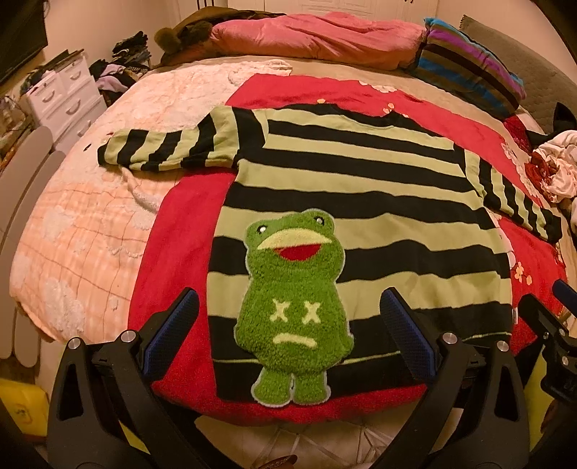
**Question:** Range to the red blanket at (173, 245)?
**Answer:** 0.236 m

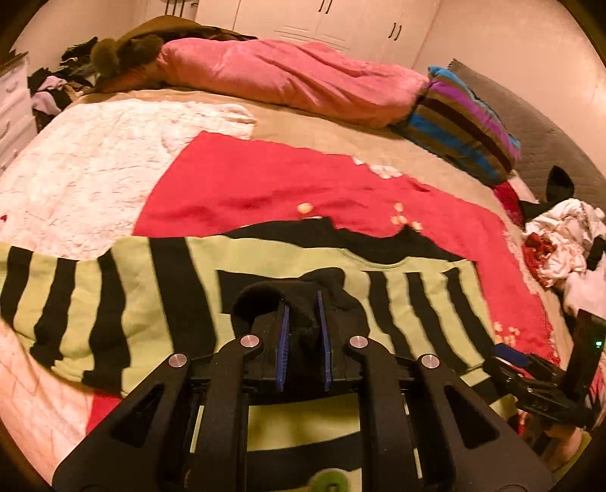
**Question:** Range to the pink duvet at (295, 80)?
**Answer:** 0.531 m

